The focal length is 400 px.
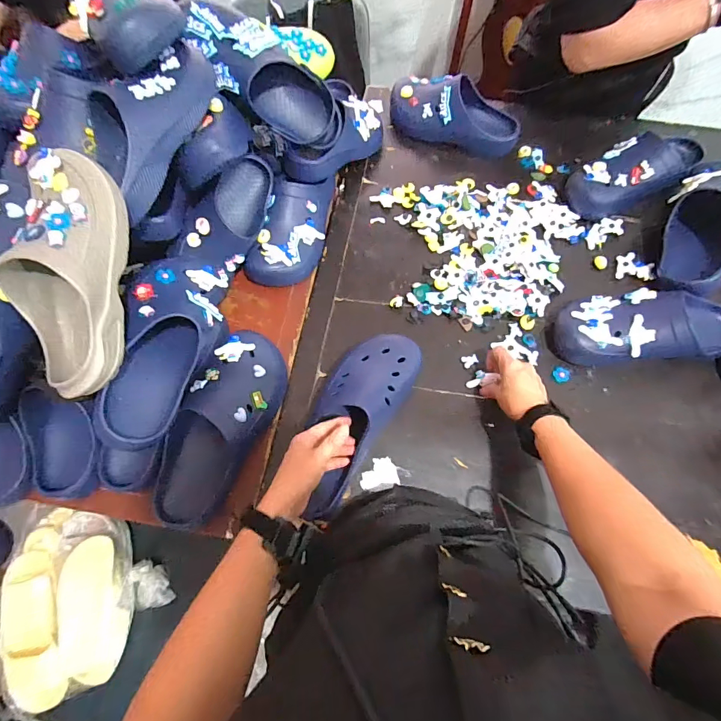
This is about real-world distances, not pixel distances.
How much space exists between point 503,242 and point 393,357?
332 mm

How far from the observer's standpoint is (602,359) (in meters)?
0.650

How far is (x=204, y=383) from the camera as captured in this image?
22.59 inches

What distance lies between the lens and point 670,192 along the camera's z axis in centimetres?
74.7

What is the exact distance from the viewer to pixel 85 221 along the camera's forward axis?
1.443ft

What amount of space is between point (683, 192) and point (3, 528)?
80.08 inches

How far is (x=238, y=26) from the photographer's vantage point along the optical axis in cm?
60.6

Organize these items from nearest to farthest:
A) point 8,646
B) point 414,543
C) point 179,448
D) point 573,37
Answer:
1. point 414,543
2. point 179,448
3. point 573,37
4. point 8,646

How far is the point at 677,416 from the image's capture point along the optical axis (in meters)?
0.632

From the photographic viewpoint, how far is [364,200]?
0.789 meters

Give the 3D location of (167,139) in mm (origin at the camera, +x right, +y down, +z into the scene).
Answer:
(-257, -293, 525)

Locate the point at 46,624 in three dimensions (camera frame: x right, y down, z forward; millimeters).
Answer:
(-621, 522, 781)

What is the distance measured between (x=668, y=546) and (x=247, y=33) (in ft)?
2.761

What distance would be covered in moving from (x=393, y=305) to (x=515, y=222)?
0.293m

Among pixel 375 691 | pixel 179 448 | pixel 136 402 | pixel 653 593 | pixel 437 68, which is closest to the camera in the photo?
pixel 375 691

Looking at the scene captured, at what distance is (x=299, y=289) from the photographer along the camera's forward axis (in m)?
0.723

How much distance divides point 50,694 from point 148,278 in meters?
0.831

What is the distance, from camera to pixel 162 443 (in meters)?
0.573

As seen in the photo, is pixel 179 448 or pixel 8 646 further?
pixel 8 646

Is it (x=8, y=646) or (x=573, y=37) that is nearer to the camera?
(x=573, y=37)

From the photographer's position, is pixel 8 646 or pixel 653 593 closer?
pixel 653 593

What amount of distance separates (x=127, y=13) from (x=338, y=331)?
0.494 m

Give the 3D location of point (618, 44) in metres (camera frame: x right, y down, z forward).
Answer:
(0.414, -0.507, 0.634)
